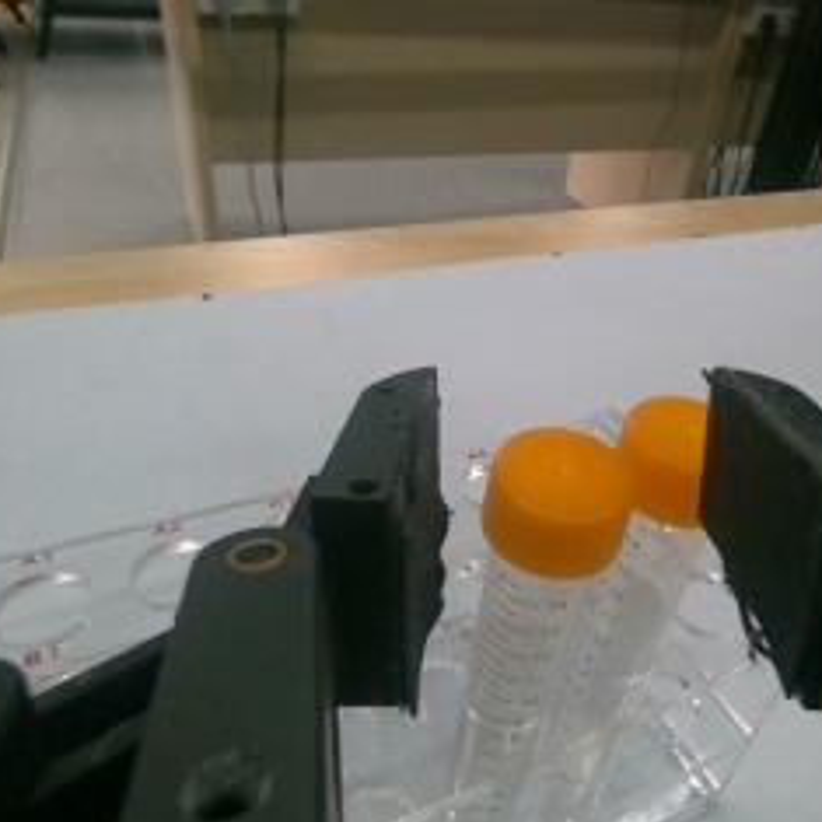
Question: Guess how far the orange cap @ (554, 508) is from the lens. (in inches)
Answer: It's 4.0 in away.

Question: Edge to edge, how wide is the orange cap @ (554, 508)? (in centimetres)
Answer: Just about 1.9 cm.

